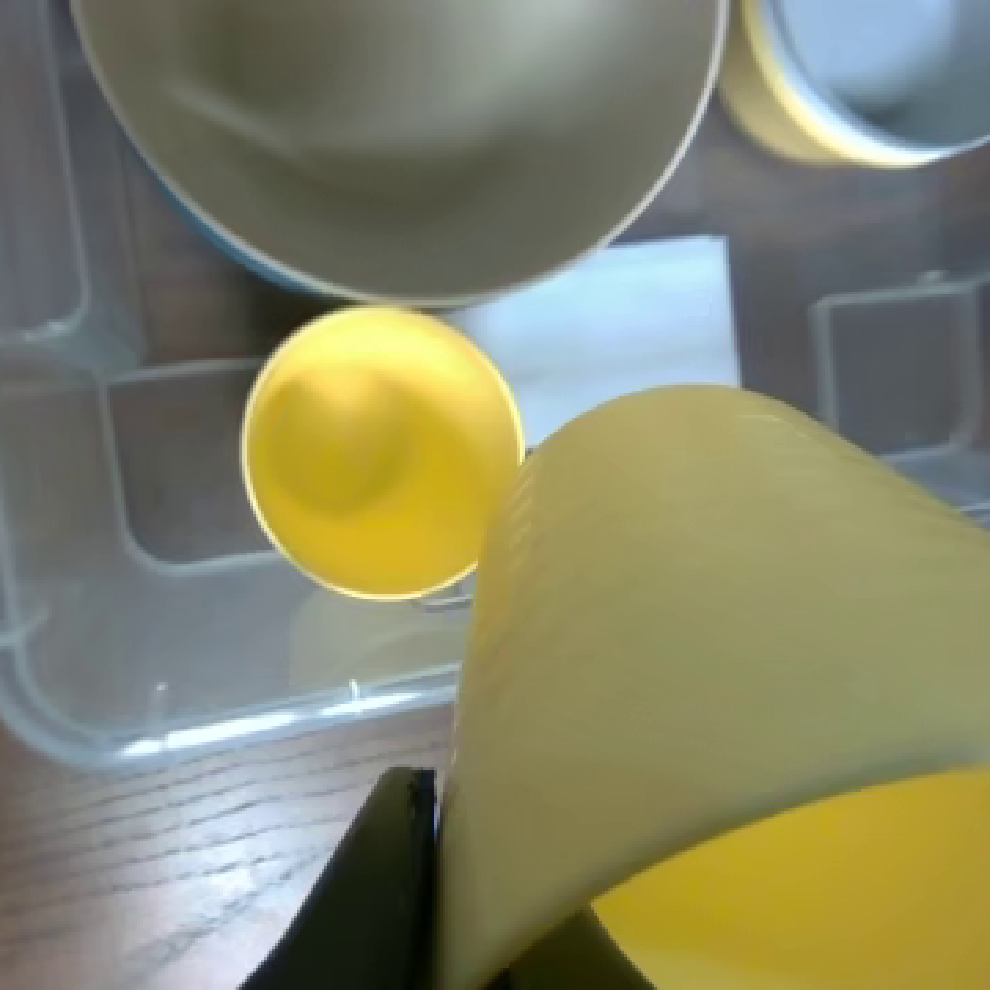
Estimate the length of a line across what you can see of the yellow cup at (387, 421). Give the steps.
Real size ≈ 7.6 cm
Edges: (318, 582), (432, 320)
Size in pixels = √((432 − 318)² + (582 − 320)²) = 286 px
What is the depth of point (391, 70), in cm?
29.5
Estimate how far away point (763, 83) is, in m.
0.303
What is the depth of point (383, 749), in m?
0.341
